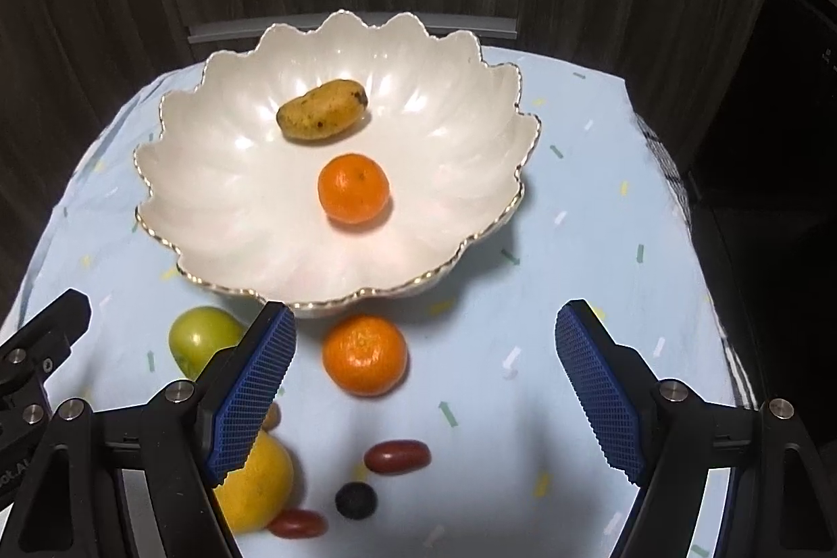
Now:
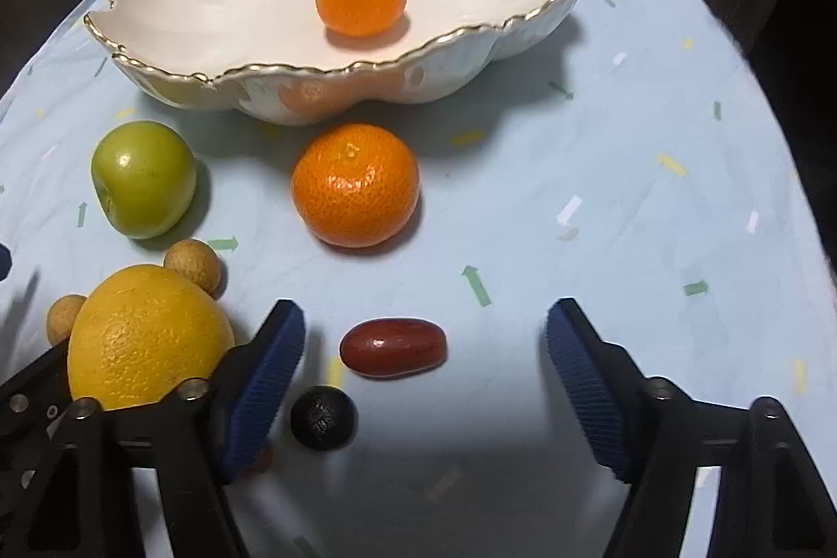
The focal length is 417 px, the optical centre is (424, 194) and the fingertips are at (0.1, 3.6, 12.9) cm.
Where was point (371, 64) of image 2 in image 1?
[371, 290]
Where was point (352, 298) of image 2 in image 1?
[368, 426]
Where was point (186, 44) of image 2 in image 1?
[215, 221]
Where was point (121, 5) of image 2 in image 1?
[157, 189]
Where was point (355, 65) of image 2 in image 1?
[361, 292]
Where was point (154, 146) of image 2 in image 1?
[217, 329]
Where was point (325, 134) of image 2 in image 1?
[342, 325]
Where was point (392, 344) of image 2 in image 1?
[396, 456]
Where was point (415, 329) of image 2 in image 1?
[409, 446]
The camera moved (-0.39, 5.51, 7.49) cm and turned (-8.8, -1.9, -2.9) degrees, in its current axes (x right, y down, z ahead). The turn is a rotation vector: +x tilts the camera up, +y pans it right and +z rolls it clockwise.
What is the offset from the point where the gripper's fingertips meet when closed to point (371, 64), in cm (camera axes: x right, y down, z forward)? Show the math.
In image 1: (371, 290)
Lens distortion: small
Without the rotation = (371, 290) rotated by (8.8, 1.9, 2.9) degrees = (383, 222)
Parallax in y = 222 - 64 = 158 px
Pixels from centre = 222 - 194 = 28 px
Depth = (focal length * move down - pixels from centre * move ahead) / parallax = (417 * 5.51 - 28 * 7.49) / 158 = (2297.67 - 209.72) / 158 = 2087.95 / 158 = 13.2 cm
Right of the camera ≈ -1.7 cm
Down from the camera ≈ -4.3 cm
Offset = (right, down, depth) - fingertips = (-1.7, -4.3, 13.2) - (0.1, 3.6, 12.9) = (-1.8, -7.9, 0.3) cm
Between the fingers? no
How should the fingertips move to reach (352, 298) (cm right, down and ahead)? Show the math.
In image 1: (368, 426)
Lens distortion: too large to triangulate
Depth ≈ 14.2 cm
Right of the camera ≈ -2.5 cm
Down from the camera ≈ 3.7 cm
Offset = (right, down, depth) - fingertips = (-2.5, 3.7, 14.2) - (0.1, 3.6, 12.9) = (-2.6, 0.1, 1.3) cm
Between the fingers? maybe
